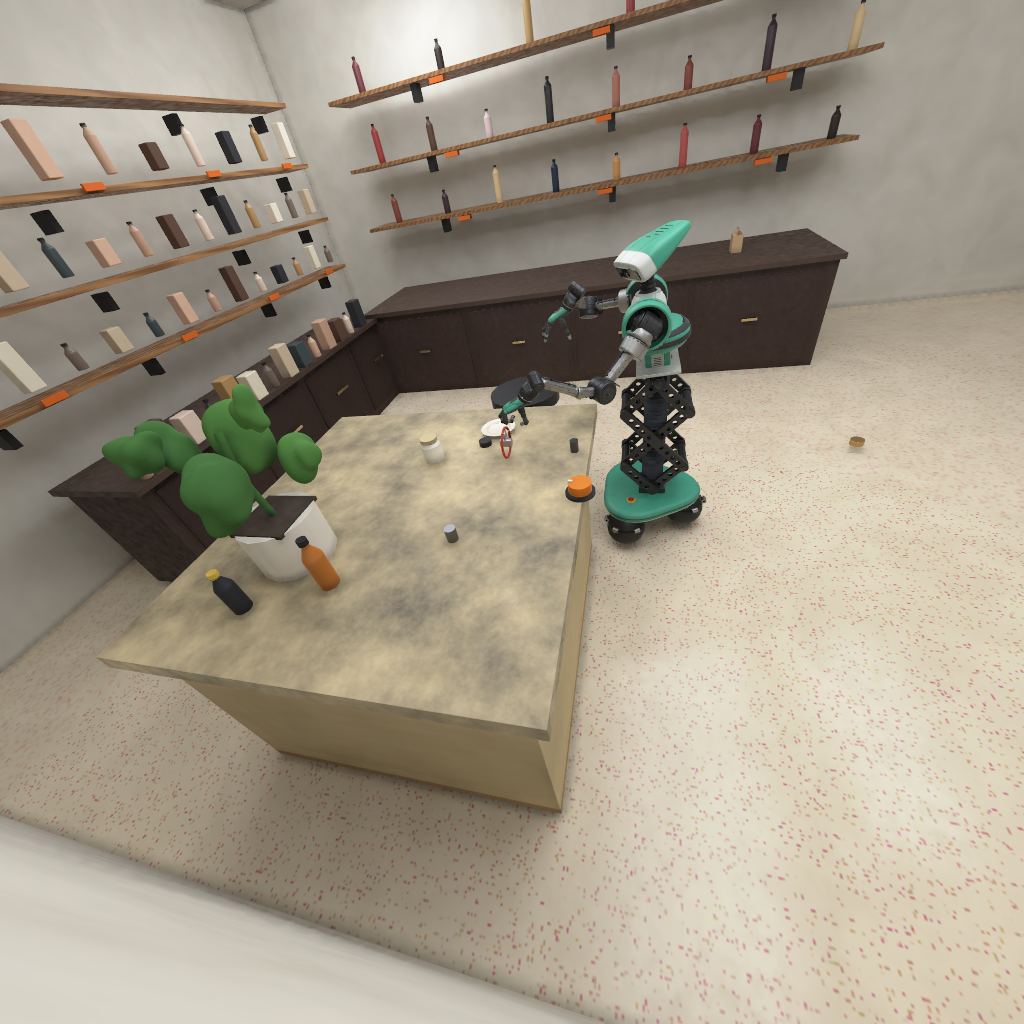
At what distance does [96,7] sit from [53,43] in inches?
20.96

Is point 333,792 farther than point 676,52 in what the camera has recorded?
No

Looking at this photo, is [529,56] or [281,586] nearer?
[281,586]

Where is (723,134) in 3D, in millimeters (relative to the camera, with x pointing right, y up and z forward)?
(1934, 3452, 3848)

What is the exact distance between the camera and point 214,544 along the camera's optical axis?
162.7 centimetres

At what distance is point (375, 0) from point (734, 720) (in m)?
6.168

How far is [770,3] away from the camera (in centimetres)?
331.3

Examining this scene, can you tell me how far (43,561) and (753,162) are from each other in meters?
6.106

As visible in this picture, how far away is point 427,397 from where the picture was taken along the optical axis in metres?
4.570

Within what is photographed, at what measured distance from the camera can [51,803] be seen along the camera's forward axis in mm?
1866

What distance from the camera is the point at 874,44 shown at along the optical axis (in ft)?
9.878

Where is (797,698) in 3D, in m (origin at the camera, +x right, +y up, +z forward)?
(1.135, -0.741, 1.672)

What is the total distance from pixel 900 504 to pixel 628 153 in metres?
3.981

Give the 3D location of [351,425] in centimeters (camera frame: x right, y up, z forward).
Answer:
(-85.6, 46.1, 224.3)

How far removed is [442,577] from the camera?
128.8cm

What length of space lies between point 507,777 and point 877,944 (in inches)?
43.25

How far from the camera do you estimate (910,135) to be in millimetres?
3606

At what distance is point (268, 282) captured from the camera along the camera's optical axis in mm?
4316

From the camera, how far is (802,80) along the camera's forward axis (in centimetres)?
321.9

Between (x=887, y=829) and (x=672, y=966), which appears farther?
(x=887, y=829)

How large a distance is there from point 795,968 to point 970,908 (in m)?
0.531

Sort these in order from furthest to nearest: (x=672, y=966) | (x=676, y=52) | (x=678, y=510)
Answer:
(x=676, y=52) → (x=678, y=510) → (x=672, y=966)

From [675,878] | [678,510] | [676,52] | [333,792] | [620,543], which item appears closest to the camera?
[675,878]
